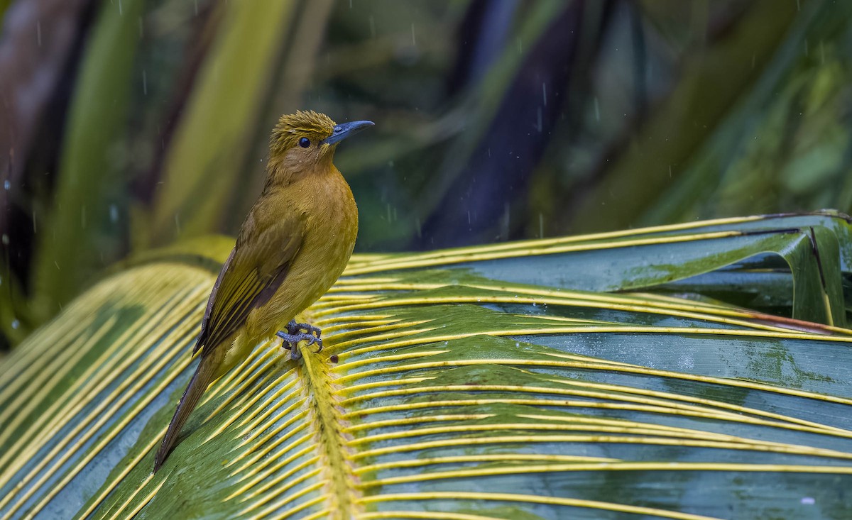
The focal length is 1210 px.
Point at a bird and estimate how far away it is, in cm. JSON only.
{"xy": [278, 256], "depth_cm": 65.9}
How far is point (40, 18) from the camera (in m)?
0.922
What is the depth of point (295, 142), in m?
0.701
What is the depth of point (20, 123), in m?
0.933
